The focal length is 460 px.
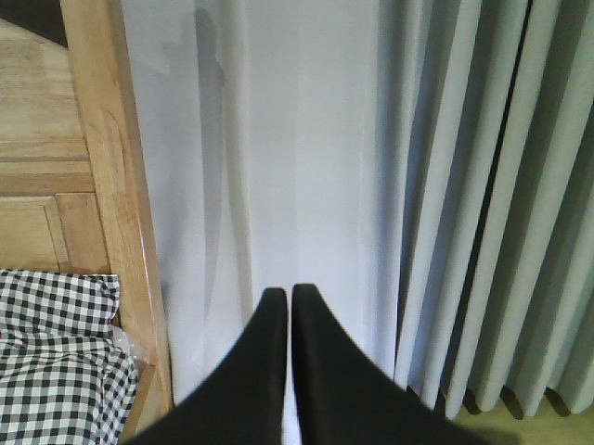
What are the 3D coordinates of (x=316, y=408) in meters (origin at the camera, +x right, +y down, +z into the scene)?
(0.004, 0.031, 0.069)

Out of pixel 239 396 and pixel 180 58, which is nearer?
pixel 239 396

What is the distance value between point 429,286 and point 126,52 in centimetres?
80.6

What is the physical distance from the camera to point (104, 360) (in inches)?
27.83

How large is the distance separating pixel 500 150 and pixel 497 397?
0.699 meters

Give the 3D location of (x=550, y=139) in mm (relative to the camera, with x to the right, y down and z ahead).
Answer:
(515, -126, 914)

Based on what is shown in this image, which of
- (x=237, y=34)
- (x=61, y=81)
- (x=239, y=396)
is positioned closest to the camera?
(x=239, y=396)

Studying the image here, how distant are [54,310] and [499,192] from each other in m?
0.838

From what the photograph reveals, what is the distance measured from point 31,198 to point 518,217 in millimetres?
952

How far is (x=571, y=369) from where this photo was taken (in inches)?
47.57

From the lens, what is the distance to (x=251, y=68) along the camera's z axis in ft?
2.376

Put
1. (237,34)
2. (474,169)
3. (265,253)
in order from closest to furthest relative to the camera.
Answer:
1. (237,34)
2. (265,253)
3. (474,169)

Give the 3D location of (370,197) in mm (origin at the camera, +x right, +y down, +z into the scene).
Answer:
(150, -10, 835)

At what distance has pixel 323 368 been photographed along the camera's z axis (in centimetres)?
7.9

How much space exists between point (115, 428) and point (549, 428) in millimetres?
1112

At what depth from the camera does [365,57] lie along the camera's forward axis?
2.469 feet

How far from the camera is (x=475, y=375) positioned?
1213 mm

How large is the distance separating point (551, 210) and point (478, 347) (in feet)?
1.348

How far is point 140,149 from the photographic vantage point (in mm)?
732

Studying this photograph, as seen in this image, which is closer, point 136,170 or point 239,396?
point 239,396

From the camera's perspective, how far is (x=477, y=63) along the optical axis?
0.870m

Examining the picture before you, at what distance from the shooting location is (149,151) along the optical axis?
0.810 metres

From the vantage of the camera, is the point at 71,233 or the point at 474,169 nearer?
the point at 71,233
